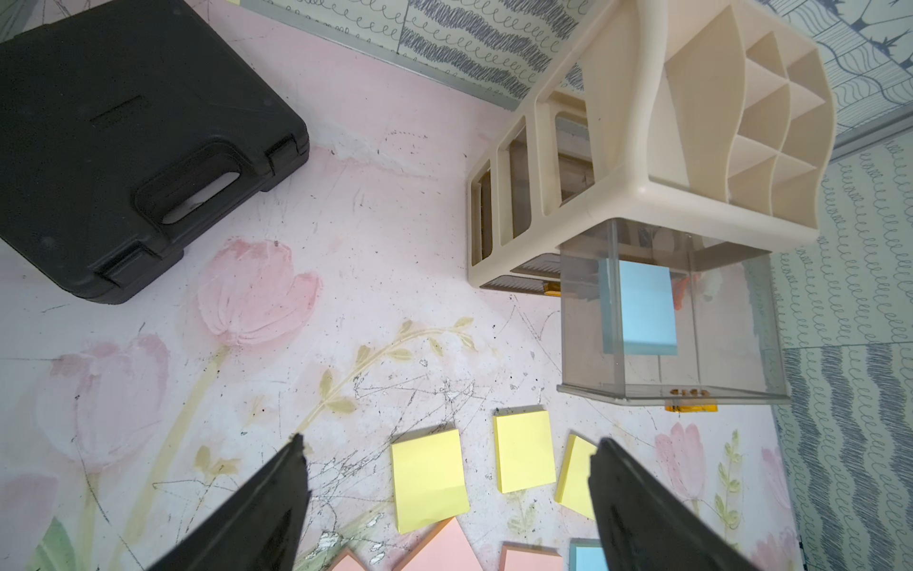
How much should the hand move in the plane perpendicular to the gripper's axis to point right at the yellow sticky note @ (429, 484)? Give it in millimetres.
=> 22 mm to the left and 248 mm down to line up with the yellow sticky note @ (429, 484).
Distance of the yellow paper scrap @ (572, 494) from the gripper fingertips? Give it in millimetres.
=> The gap is 390 mm.
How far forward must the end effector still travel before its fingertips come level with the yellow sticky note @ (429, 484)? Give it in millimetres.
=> About 148 mm, forward only.
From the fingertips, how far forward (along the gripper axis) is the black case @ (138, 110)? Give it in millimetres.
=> About 242 mm, forward only.
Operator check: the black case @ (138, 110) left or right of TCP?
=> I'm going with left.
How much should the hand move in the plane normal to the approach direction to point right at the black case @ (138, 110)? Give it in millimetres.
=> To line the gripper up with the black case @ (138, 110) in its own frame, it should move 266 mm to the left and 85 mm up.
